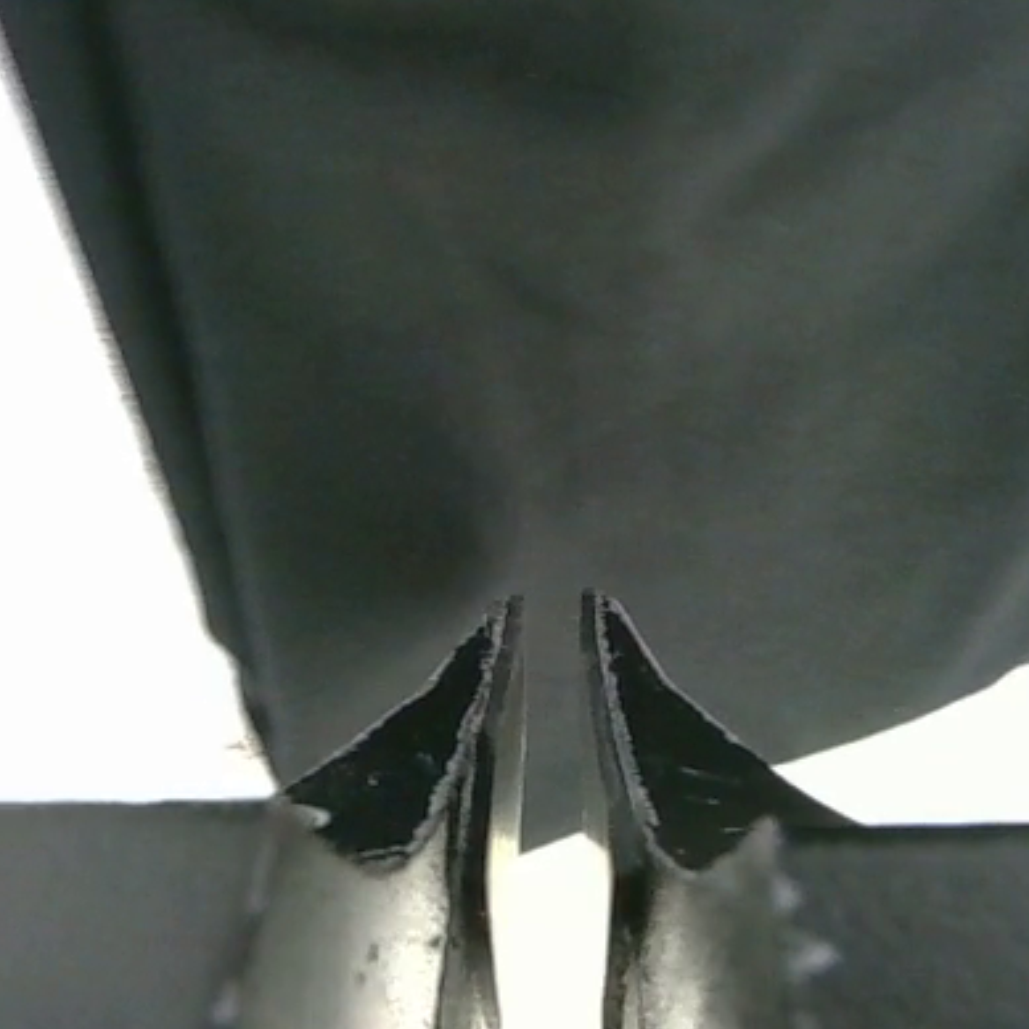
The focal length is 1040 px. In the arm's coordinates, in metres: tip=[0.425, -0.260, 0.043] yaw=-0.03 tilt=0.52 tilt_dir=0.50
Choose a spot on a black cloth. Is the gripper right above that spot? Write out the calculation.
Black cloth: at (723, 239)
Going straight down, the gripper lands at: (484, 534)
Gap right in the picture ≈ 0.037 m
Gap up in the picture ≈ 0.044 m
Picture right, in the arm's axes = (cos(yaw), sin(yaw)) = (cos(-0.03), sin(-0.03)) = (1.000, -0.030)
Picture up, in the arm's axes = (-sin(yaw), cos(yaw)) = (0.030, 1.000)
Move = gap right × picture right + gap up × picture up = 0.037 × (1.000, -0.030) + 0.044 × (0.030, 1.000) = (0.038, 0.043) m
New position = tip + move = (0.425, -0.260) + (0.038, 0.043) = (0.463, -0.217) m
Distance to move = √(0.038² + 0.043²) = 0.057 m
Lined up (within 0.02 m)? 0.057 ≥ 0.02, so no
